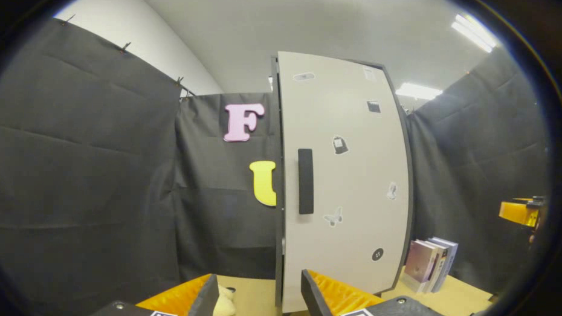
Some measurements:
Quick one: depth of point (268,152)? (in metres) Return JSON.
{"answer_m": 1.40}
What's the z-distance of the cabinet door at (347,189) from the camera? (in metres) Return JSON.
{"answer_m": 0.44}
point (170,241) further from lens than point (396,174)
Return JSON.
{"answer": true}
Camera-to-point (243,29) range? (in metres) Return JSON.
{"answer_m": 2.26}
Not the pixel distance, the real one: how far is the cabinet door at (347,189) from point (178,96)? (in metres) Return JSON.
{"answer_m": 1.61}
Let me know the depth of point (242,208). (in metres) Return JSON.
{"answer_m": 1.16}
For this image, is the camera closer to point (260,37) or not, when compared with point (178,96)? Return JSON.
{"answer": false}
